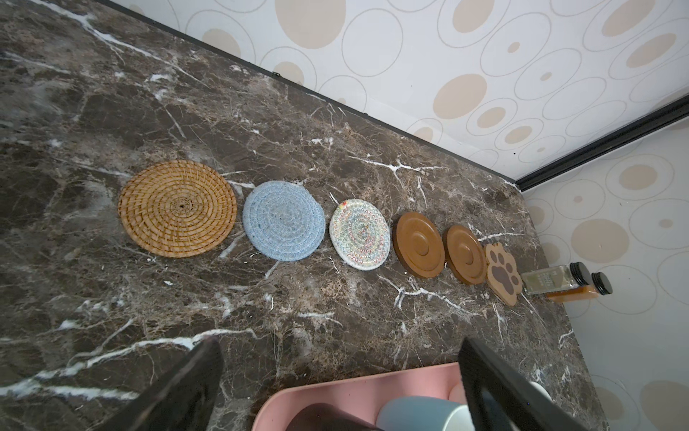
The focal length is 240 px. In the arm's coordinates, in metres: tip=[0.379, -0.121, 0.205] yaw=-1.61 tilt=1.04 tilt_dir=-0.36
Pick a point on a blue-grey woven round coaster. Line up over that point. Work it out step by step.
Blue-grey woven round coaster: at (283, 216)
Going straight down, the gripper lands at: (247, 355)
Offset right in the image ≈ 0.017 m
Offset up in the image ≈ 0.148 m
Image right, in the arm's axes = (cos(yaw), sin(yaw)) = (cos(-1.61), sin(-1.61)) = (-0.039, -0.999)
Image up, in the arm's axes = (-sin(yaw), cos(yaw)) = (0.999, -0.039)
Move = offset right * image right + offset up * image up = 0.017 * (-0.039, -0.999) + 0.148 * (0.999, -0.039) = (0.147, -0.023) m
Target = tip + move = (0.379, -0.121) + (0.147, -0.023) = (0.526, -0.144) m
Length of the move = sqrt(0.147^2 + (-0.023)^2) = 0.149 m
Lined up before moving (within 0.02 m)? 0.149 >= 0.02, so no
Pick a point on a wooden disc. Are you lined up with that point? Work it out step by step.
Wooden disc: at (417, 241)
Going straight down, the gripper lands at: (247, 355)
Offset right in the image ≈ 0.251 m
Offset up in the image ≈ 0.158 m
Image right, in the arm's axes = (cos(yaw), sin(yaw)) = (cos(-1.61), sin(-1.61)) = (-0.039, -0.999)
Image up, in the arm's axes = (-sin(yaw), cos(yaw)) = (0.999, -0.039)
Move = offset right * image right + offset up * image up = 0.251 * (-0.039, -0.999) + 0.158 * (0.999, -0.039) = (0.148, -0.257) m
Target = tip + move = (0.379, -0.121) + (0.148, -0.257) = (0.527, -0.378) m
Length of the move = sqrt(0.148^2 + (-0.257)^2) = 0.297 m
Lined up (within 0.02 m)? 0.297 >= 0.02, so no
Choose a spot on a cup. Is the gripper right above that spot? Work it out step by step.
Cup: at (410, 413)
Going straight down, the gripper lands at: (247, 355)
Offset right in the image ≈ 0.155 m
Offset up in the image ≈ -0.050 m
Image right, in the arm's axes = (cos(yaw), sin(yaw)) = (cos(-1.61), sin(-1.61)) = (-0.039, -0.999)
Image up, in the arm's axes = (-sin(yaw), cos(yaw)) = (0.999, -0.039)
Move = offset right * image right + offset up * image up = 0.155 * (-0.039, -0.999) + (-0.050) * (0.999, -0.039) = (-0.056, -0.153) m
Target = tip + move = (0.379, -0.121) + (-0.056, -0.153) = (0.323, -0.274) m
Length of the move = sqrt((-0.056)^2 + (-0.153)^2) = 0.163 m
Lined up (within 0.02 m)? 0.163 >= 0.02, so no
